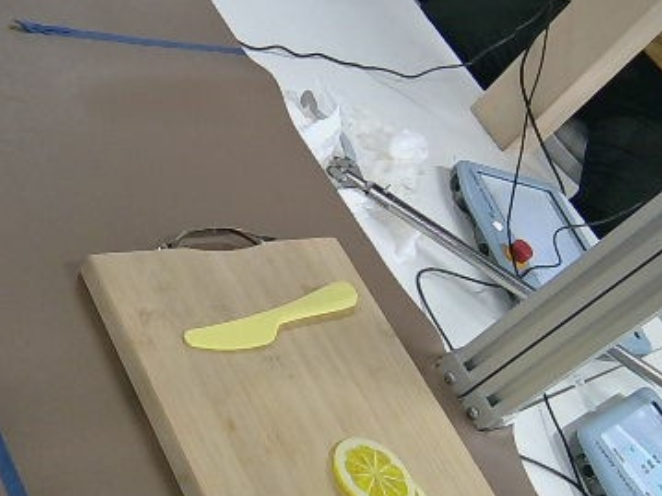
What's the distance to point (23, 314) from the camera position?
It's about 49.3 cm away.
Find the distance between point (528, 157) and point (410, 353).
I'd say 77.5 cm.
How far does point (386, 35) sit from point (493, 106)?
About 19.8 cm apart.
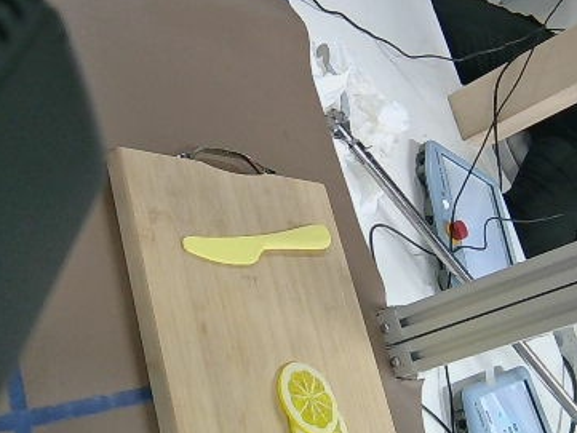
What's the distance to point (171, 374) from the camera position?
It's about 47.3 cm away.
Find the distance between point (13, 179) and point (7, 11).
I'd say 1.9 cm.
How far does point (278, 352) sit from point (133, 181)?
About 16.7 cm apart.
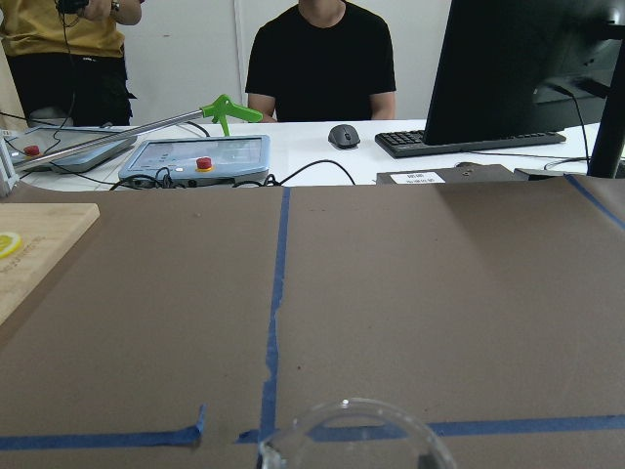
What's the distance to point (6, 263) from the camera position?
It's about 44.2 cm away.
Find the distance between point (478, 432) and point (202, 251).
I'd say 32.2 cm.
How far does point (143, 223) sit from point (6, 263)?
About 14.9 cm apart.
